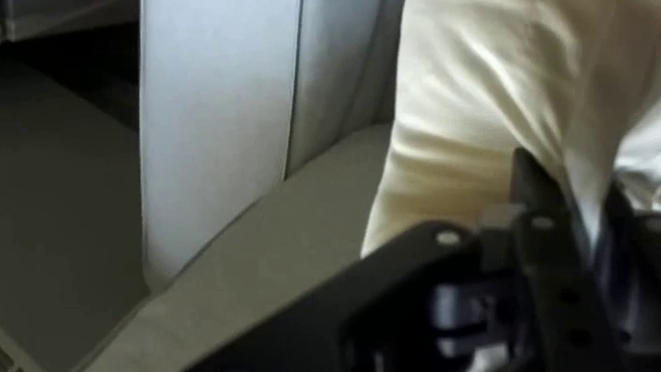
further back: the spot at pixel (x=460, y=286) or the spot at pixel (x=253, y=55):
The spot at pixel (x=253, y=55)
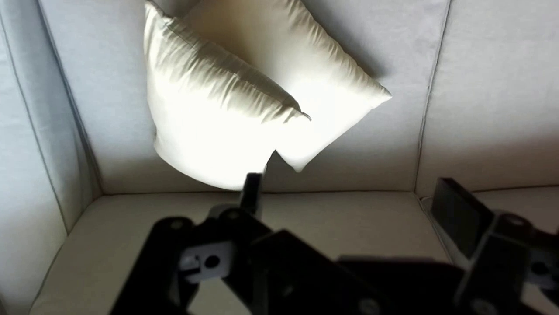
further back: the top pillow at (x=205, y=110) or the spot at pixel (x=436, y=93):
The spot at pixel (x=436, y=93)
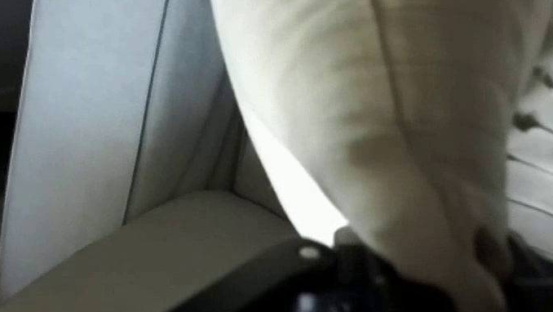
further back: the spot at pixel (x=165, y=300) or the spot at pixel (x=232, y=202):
The spot at pixel (x=232, y=202)
